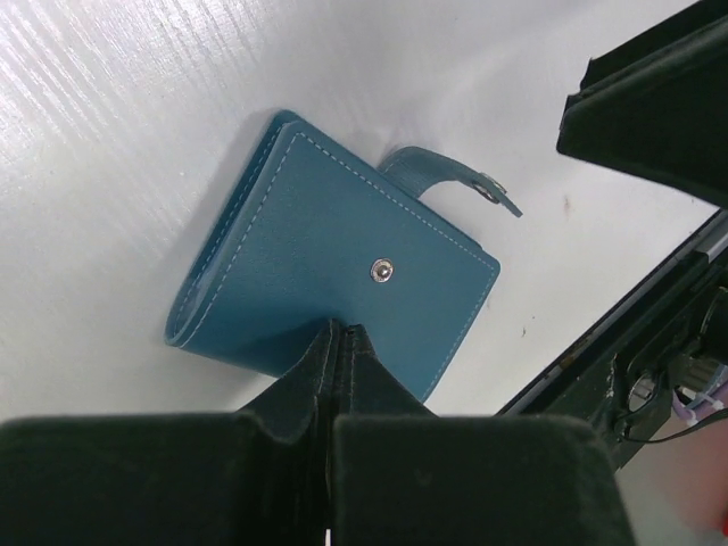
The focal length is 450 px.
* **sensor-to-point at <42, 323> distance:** 11.7 cm
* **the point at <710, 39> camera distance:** 8.3 cm
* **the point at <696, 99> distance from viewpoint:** 8.8 cm
